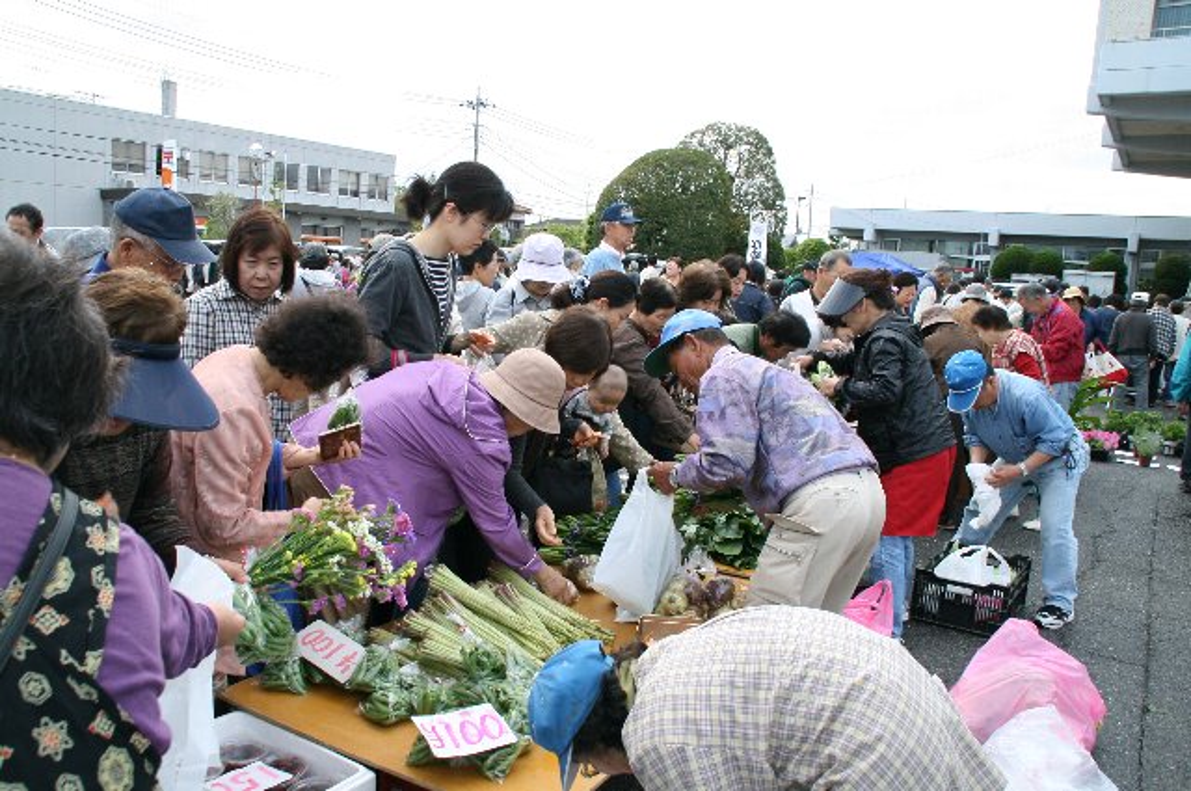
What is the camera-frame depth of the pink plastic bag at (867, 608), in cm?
356.8
